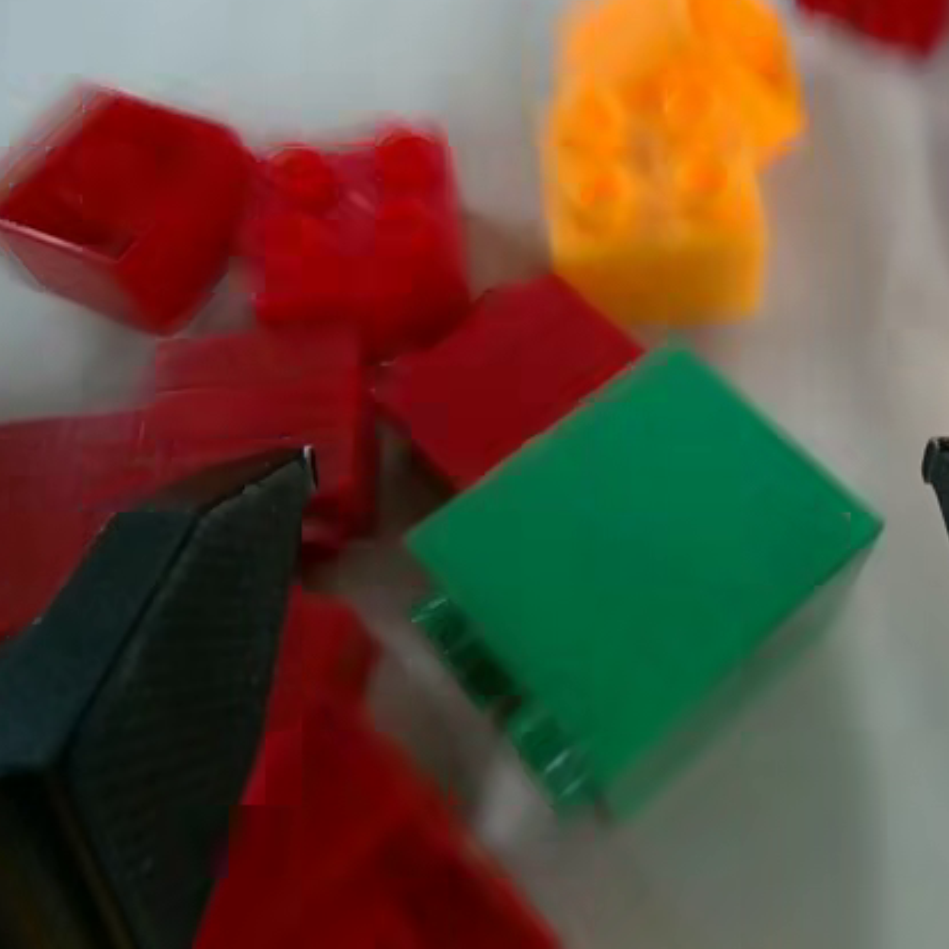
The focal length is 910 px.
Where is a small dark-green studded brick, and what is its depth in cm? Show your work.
Location: (641, 570)
Edges: (484, 710), (772, 426)
Size in the image = sqrt((772 - 484)**2 + (710 - 426)**2) = 404 px
True size ~ 4.5 cm
Distance = focal length * true size / size in the image = 910 * 4.5 / 404 = 10.1 cm
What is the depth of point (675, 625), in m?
0.093
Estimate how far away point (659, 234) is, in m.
0.131
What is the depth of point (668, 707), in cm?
8.9
